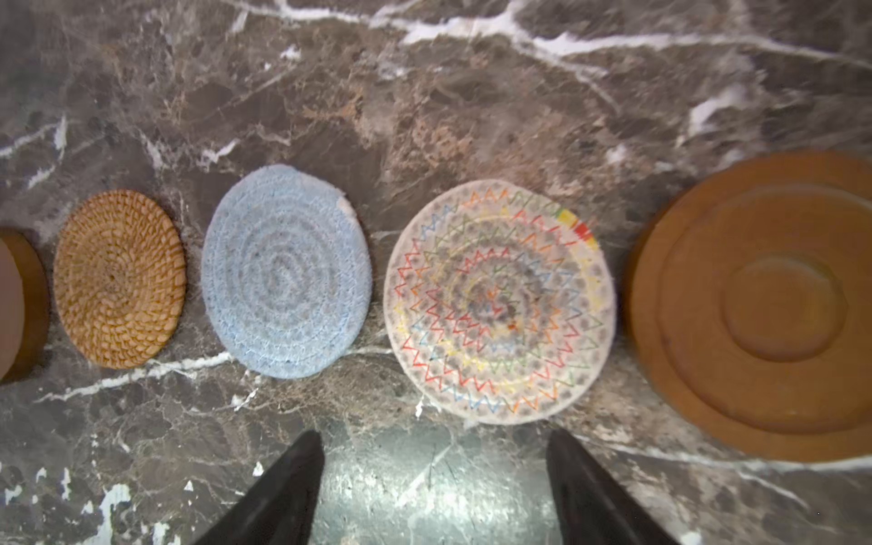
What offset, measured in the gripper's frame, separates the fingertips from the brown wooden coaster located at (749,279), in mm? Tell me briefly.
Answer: 125 millimeters to the right, 32 millimeters up and 43 millimeters forward in the hand's frame.
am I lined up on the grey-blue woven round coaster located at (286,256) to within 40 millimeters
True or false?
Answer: False.
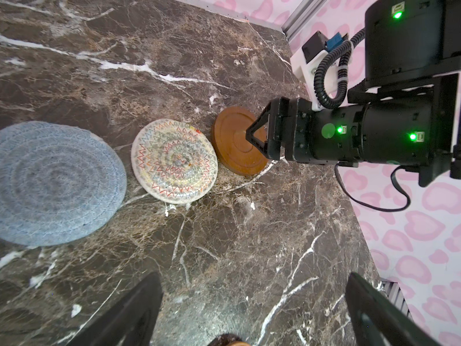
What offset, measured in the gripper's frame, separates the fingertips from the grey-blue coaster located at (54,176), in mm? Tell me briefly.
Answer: 178 millimeters to the left, 6 millimeters up and 97 millimeters forward in the hand's frame.
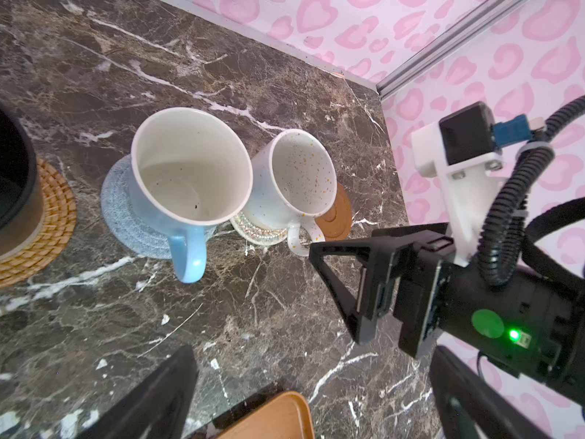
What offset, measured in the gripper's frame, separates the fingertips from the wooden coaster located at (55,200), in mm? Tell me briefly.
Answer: 210 millimeters to the left, 10 millimeters up and 130 millimeters forward in the hand's frame.
